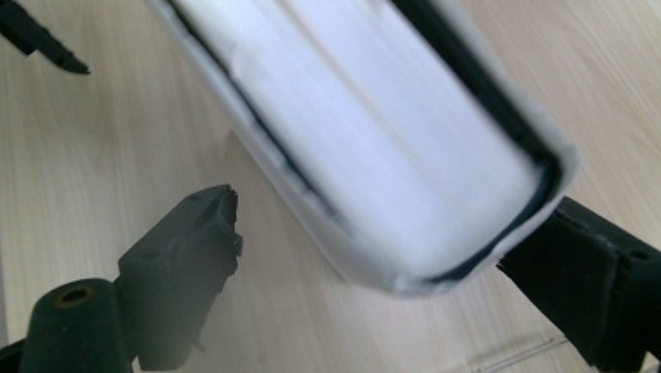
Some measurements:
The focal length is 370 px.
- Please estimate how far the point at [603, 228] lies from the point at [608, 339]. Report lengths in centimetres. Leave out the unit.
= 2.0
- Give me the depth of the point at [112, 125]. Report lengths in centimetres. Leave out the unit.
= 28.9
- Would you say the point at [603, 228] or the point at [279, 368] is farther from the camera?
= point at [279, 368]
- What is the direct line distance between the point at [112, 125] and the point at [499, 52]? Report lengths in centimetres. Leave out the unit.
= 32.2
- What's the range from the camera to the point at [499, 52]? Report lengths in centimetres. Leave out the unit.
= 31.6
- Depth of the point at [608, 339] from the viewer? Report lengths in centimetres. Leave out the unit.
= 6.7
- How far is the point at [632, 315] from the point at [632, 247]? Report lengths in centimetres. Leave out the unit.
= 1.2
